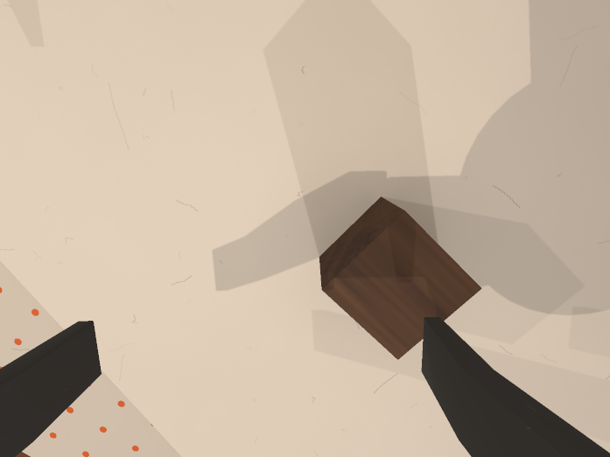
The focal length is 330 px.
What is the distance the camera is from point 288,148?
0.128 meters

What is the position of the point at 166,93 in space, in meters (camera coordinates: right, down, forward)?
(-0.052, -0.051, 0.125)

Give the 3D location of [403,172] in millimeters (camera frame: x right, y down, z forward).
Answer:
(38, -22, 129)

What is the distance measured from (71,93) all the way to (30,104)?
1.7cm

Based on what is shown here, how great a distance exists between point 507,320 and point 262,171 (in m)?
0.120

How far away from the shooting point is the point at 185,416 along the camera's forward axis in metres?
0.155

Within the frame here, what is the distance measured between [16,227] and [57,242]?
0.057 feet

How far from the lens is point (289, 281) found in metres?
0.140

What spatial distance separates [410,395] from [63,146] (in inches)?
7.05

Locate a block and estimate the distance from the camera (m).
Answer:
(393, 277), 0.102 m

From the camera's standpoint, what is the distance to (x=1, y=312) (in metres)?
0.148

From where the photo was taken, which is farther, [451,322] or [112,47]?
[451,322]

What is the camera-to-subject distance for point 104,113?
0.127 m

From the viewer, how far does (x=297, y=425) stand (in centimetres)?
15.5

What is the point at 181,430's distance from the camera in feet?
0.514

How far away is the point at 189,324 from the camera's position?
0.475 ft
